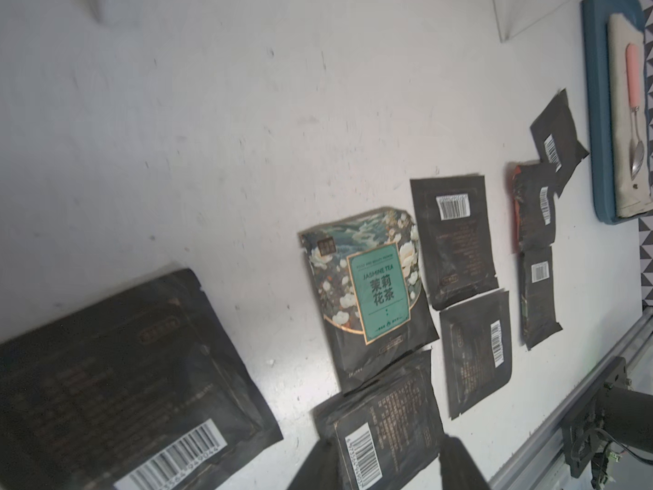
point (x=238, y=261) range from camera: 15.9 centimetres
point (x=124, y=56) range from camera: 14.2 centimetres
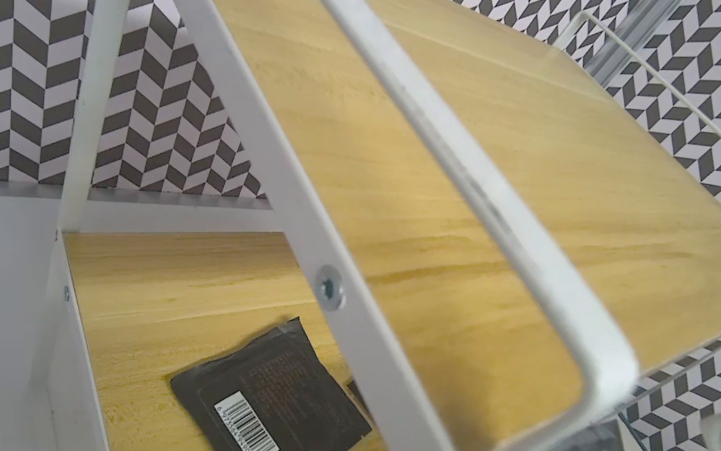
point (x=130, y=246) range from camera: 26.8 centimetres
point (x=517, y=160) range from camera: 16.9 centimetres
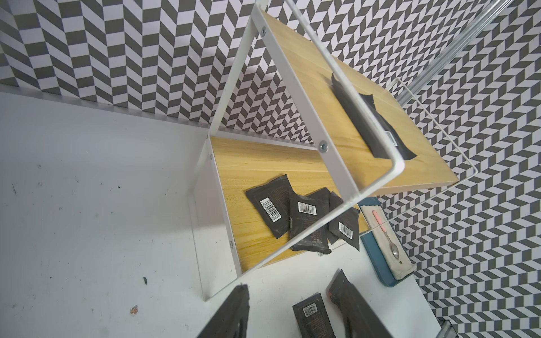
point (x=78, y=78) range from camera: 36.3 centimetres
point (x=459, y=175) range from camera: 63.6 centimetres
